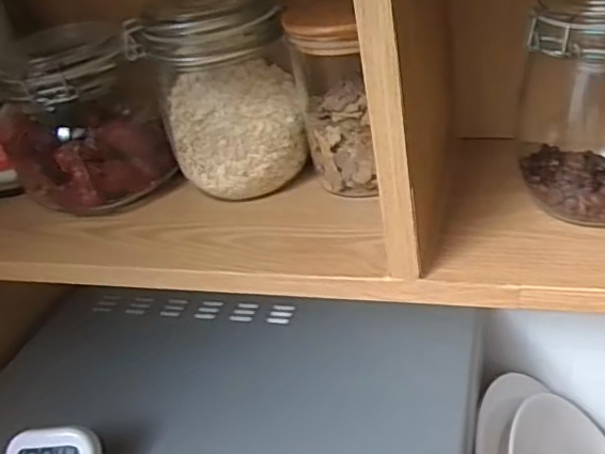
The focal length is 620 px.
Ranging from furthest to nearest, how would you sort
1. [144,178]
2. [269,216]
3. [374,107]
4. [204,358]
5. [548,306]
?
[204,358] > [144,178] > [269,216] > [548,306] > [374,107]

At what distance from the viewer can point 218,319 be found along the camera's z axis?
24.76 inches

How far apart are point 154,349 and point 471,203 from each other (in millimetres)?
352

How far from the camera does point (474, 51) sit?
449 millimetres

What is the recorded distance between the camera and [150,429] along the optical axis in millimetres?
535

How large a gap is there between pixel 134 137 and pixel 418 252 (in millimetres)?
246

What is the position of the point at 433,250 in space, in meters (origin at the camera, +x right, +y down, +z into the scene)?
(0.082, 0.015, 0.377)

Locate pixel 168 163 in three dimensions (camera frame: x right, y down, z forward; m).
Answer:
(-0.101, -0.049, 0.495)

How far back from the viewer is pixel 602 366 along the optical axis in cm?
61.7

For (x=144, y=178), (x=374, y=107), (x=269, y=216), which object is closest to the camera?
(x=374, y=107)

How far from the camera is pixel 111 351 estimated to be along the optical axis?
0.625 meters

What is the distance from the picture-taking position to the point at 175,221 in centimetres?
46.0

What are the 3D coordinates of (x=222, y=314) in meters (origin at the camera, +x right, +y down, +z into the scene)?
(-0.077, 0.088, 0.634)

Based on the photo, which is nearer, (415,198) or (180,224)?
(415,198)

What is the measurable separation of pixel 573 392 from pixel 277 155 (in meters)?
0.446

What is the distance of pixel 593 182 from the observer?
0.369m

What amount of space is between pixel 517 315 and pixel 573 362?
0.089m

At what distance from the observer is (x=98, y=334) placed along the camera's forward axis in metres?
0.642

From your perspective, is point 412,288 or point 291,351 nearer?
point 412,288

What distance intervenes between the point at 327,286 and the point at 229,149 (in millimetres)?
137

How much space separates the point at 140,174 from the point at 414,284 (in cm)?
24.8

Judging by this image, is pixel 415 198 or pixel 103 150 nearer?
pixel 415 198

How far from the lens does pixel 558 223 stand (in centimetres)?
38.1
